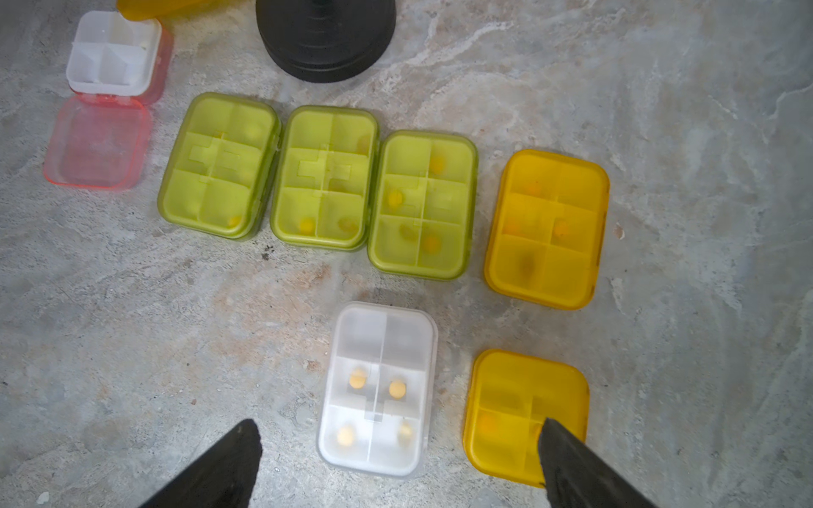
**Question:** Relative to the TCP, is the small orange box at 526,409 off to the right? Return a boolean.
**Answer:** true

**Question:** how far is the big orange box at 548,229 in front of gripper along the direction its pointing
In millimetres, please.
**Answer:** 123 mm ahead.

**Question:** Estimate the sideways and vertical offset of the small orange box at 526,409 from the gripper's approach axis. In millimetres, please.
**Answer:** Shift 82 mm right and 65 mm down.

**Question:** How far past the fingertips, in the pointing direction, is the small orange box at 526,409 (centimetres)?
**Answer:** About 6.2 cm.

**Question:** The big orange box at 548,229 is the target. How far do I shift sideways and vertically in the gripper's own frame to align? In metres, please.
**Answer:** You'd move 0.103 m right and 0.024 m up.

